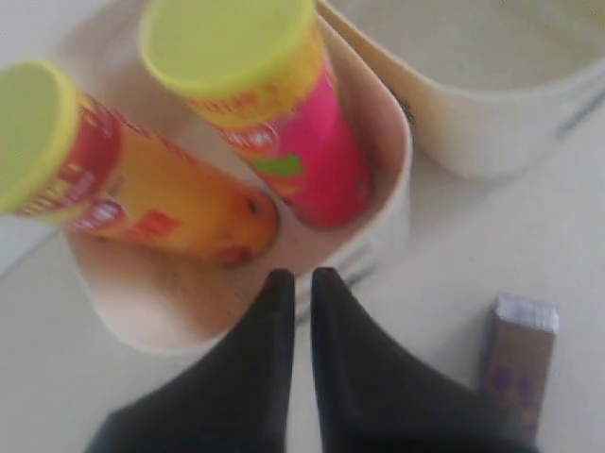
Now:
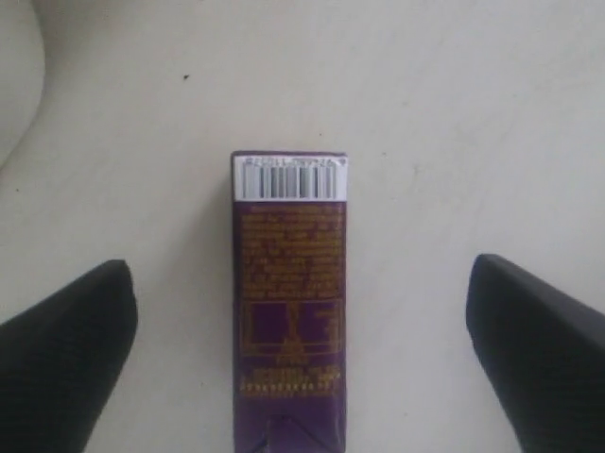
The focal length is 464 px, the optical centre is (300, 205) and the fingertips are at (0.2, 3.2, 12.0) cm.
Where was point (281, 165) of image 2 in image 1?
[523, 305]
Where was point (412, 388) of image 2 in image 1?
out of view
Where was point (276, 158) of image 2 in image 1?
[521, 301]
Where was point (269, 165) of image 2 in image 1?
[518, 304]
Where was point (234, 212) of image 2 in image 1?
[494, 320]
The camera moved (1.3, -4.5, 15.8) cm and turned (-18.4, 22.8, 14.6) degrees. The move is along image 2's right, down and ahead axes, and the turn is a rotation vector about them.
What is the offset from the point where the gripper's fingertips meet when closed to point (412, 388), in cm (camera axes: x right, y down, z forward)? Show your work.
In image 1: out of view, so can't triangulate
Depth ≈ 18.4 cm
Right of the camera = (x − centre x) × depth / focal length = (412 − 300) × 18.4 / 464 = 4.4 cm
Down from the camera = (y − centre y) × depth / focal length = (388 − 205) × 18.4 / 464 = 7.3 cm
From the fingertips = (right, down, depth) − fingertips = (4.4, 7.3, 18.4) − (0.2, 3.2, 12.0) = (4.2, 4.1, 6.4) cm
Would closing now pinch that exact spot? no
